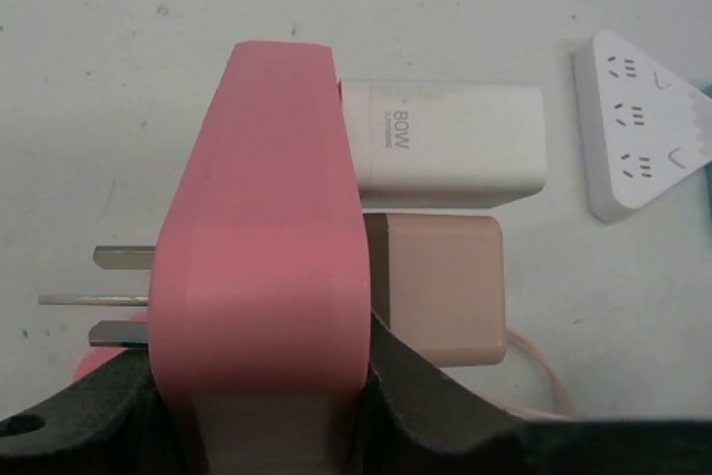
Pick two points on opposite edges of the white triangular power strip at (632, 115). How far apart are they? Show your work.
Physical size ≈ 12.9 cm
Endpoints: (584, 42), (677, 183)
Apparent size = √((677 − 584)² + (183 − 42)²) = 169 px
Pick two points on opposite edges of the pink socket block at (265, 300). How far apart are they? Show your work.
Physical size ≈ 3.1 cm
Endpoints: (149, 300), (369, 300)
Apparent size = 369 − 149 = 220 px
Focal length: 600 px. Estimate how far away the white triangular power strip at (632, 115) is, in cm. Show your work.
Depth = focal length × physical size / apparent size = 600 × 12.9 / 169 = 45.8 cm
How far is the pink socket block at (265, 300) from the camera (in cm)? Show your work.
Depth = focal length × physical size / apparent size = 600 × 3.1 / 220 = 8.5 cm
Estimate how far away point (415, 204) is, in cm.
16.3
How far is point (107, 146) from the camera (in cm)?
34.8
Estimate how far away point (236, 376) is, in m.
0.08
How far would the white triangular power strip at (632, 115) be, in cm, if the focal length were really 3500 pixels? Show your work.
Depth = focal length × physical size / apparent size = 3500 × 12.9 / 169 = 267.2 cm
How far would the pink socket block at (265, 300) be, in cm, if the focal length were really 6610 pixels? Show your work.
Depth = focal length × physical size / apparent size = 6610 × 3.1 / 220 = 93.1 cm
